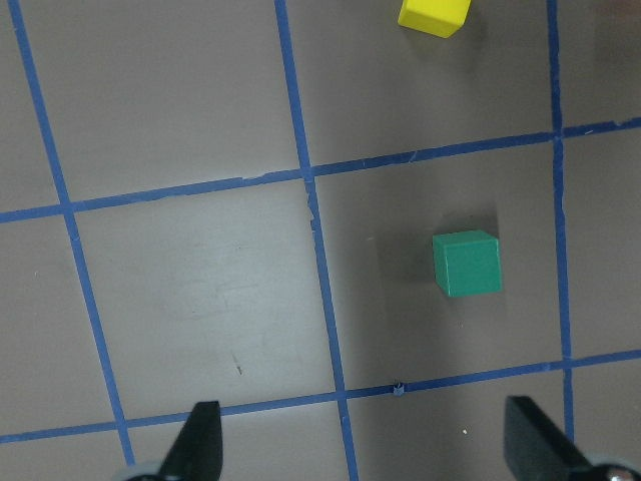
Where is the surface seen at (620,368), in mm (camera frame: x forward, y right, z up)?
(492, 315, -137)

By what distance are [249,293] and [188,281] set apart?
0.06 metres

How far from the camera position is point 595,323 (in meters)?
0.48

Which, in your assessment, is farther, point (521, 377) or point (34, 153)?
point (521, 377)

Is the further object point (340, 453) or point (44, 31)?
point (340, 453)

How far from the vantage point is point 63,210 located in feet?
1.51

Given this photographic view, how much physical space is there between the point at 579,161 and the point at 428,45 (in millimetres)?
185

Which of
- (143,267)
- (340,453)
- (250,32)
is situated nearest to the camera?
(250,32)

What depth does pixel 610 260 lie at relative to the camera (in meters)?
0.47

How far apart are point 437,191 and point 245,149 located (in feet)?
0.63

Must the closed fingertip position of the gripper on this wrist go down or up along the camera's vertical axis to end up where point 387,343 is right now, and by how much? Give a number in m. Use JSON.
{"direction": "down", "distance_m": 0.050}

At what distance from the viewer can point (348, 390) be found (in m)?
0.50

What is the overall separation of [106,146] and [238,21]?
17.4 centimetres

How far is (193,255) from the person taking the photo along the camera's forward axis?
469 millimetres

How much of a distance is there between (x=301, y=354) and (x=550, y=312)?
26.2 cm

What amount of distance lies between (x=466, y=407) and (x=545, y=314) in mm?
131

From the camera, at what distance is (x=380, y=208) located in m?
0.46

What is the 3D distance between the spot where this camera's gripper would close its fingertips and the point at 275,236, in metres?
0.32

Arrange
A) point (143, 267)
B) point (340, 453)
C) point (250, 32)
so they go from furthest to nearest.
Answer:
point (340, 453), point (143, 267), point (250, 32)

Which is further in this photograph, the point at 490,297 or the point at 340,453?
the point at 340,453

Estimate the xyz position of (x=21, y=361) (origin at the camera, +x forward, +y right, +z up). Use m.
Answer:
(0.492, -0.324, -0.130)

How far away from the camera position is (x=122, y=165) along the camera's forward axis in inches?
17.75

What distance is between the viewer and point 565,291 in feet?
1.56

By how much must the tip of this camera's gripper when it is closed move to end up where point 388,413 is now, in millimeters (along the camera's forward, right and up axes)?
(343, 57, -130)

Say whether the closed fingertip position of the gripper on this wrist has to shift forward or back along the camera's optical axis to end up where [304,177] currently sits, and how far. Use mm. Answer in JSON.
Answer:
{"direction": "forward", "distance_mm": 293}

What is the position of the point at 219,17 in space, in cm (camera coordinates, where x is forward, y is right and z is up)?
(42.4, -9.6, 20.3)

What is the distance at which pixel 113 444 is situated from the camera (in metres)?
0.51
